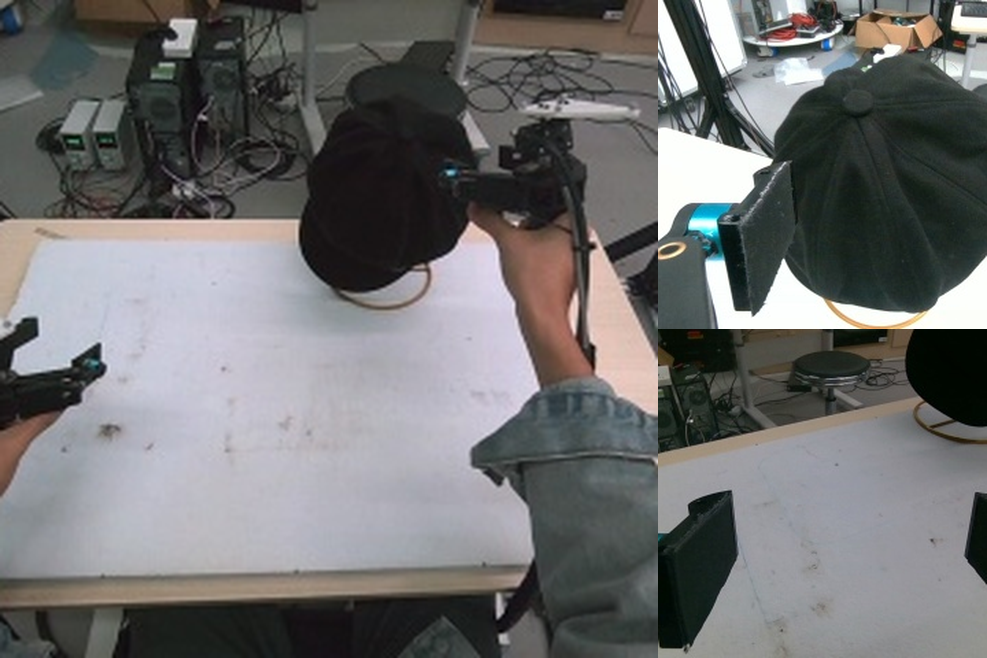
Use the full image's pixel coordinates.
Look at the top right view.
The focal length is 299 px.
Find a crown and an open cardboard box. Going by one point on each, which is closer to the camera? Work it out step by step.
Crown: at (891, 170), depth ≈ 18.6 cm
Open cardboard box: at (895, 28), depth ≈ 232.1 cm
Comparison: 18.6 < 232.1
Closer: crown
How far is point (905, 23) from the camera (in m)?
2.411
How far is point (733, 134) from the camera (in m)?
1.469
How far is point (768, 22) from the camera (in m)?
2.717
